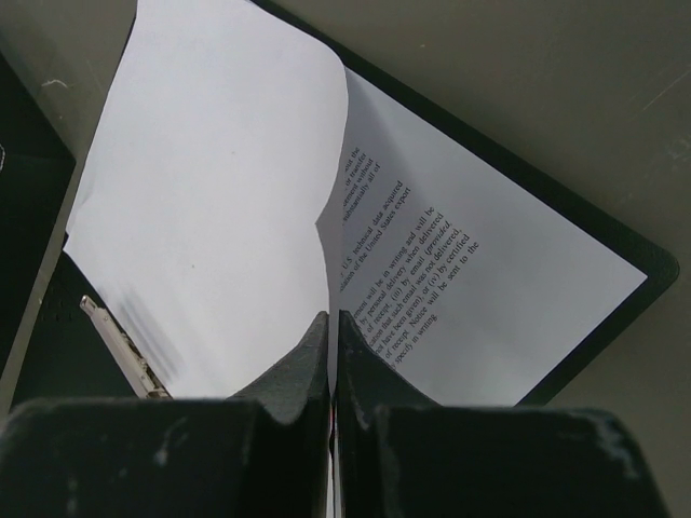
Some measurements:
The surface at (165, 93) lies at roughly 24.8 cm from the camera.
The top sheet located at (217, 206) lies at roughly 22.9 cm from the camera.
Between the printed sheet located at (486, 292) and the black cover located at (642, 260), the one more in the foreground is the black cover.
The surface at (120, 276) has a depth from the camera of 28.5 cm.
